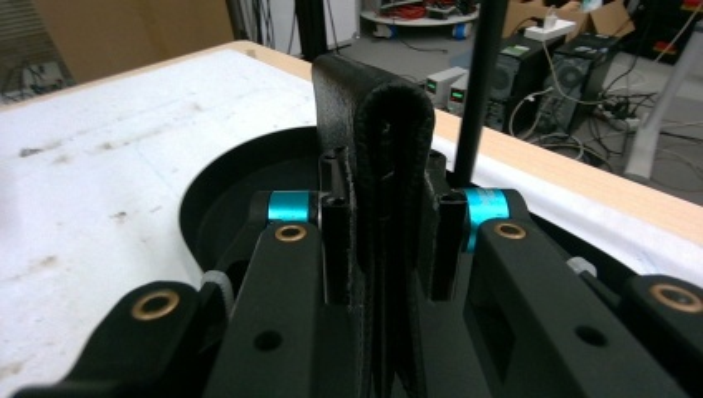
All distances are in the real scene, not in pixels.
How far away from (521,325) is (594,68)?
1612mm

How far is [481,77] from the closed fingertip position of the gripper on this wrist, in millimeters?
101

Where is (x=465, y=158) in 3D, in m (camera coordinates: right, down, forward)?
(0.063, -0.022, 0.200)

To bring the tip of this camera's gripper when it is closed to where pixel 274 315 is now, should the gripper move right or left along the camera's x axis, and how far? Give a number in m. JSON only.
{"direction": "left", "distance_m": 0.020}

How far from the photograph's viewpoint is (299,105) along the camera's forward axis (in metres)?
0.392

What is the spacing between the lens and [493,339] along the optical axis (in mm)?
74

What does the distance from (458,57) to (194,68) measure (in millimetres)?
2094

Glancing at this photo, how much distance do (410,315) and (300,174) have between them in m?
0.206

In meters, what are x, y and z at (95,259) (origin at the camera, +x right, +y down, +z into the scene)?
(-0.166, 0.040, 0.233)

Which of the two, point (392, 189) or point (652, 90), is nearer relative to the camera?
point (392, 189)

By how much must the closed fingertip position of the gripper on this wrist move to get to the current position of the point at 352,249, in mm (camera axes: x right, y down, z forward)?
(-9, 6, -24)

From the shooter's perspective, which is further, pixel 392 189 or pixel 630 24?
pixel 630 24

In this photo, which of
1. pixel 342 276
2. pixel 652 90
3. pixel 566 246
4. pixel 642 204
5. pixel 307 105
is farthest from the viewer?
pixel 652 90

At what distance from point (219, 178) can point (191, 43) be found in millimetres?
1730

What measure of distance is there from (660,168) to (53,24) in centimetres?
238.7

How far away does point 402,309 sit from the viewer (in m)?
0.100

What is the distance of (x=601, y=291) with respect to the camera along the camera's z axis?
0.068 metres

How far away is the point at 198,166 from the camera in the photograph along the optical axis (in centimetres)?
31.0

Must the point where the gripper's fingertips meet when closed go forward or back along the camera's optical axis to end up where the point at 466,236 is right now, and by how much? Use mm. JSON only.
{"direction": "back", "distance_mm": 25}

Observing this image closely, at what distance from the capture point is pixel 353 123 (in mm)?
91

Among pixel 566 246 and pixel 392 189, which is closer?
pixel 392 189

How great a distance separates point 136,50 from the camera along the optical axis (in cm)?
158.8

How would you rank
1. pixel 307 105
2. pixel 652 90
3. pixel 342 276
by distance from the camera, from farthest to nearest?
1. pixel 652 90
2. pixel 307 105
3. pixel 342 276

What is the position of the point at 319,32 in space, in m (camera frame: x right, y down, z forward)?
(-0.116, -0.600, 1.297)

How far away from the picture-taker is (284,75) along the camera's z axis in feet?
1.514

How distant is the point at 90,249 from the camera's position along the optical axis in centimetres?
24.0

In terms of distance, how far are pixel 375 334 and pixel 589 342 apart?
5.8 cm
